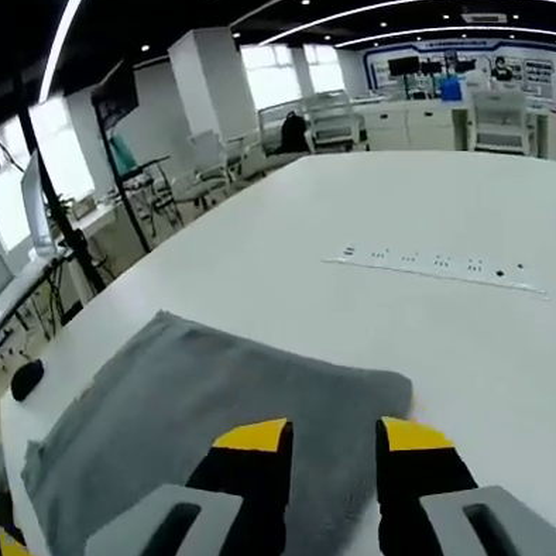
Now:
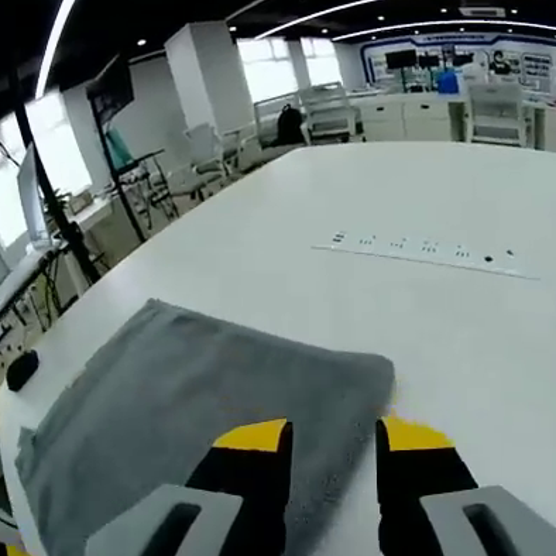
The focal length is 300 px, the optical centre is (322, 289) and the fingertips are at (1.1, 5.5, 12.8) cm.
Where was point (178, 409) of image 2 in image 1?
[191, 427]
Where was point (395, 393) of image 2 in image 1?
[413, 410]
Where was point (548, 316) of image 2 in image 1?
out of view
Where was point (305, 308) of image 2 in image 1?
[318, 323]
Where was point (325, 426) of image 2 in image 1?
[343, 443]
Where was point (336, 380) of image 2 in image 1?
[352, 397]
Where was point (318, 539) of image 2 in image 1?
[338, 555]
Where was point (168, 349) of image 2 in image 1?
[179, 363]
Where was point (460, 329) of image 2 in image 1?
[473, 344]
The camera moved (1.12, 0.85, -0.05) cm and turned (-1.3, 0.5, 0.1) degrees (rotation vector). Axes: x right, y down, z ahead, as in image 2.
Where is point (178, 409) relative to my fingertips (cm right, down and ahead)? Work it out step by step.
In image 1: (191, 427)
Lens distortion: too large to triangulate
Depth by eye: about 23.3 cm
Right of the camera: about -13.1 cm
Down from the camera: about 10.9 cm
From the fingertips = (right, down, depth) - fingertips = (-13.1, 10.9, 23.3) - (1.1, 5.5, 12.8) = (-14.2, 5.4, 10.5) cm
Between the fingers? no
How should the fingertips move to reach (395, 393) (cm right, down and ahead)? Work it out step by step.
In image 1: (413, 410)
Lens distortion: too large to triangulate
Depth by eye: about 21.4 cm
Right of the camera: about 5.5 cm
Down from the camera: about 8.0 cm
From the fingertips = (right, down, depth) - fingertips = (5.5, 8.0, 21.4) - (1.1, 5.5, 12.8) = (4.4, 2.5, 8.6) cm
Between the fingers? no
